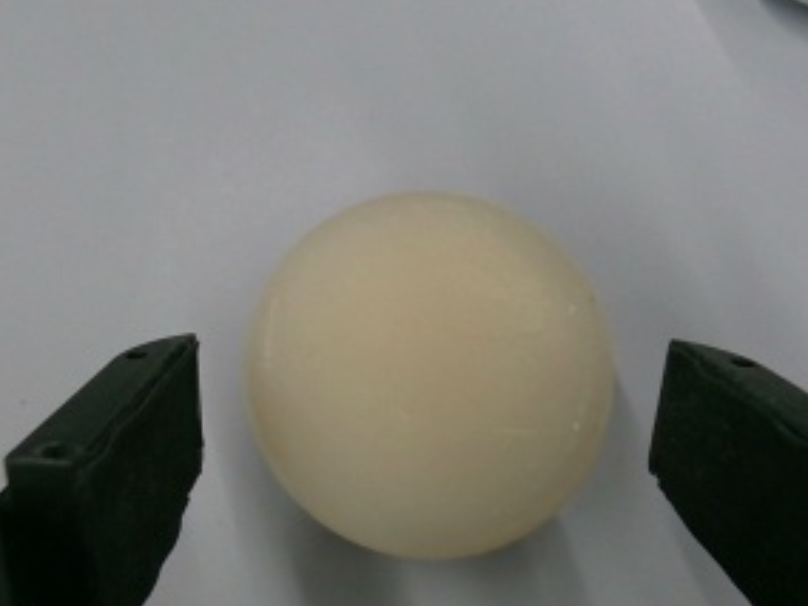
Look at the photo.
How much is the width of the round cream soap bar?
Roughly 0.063 m.

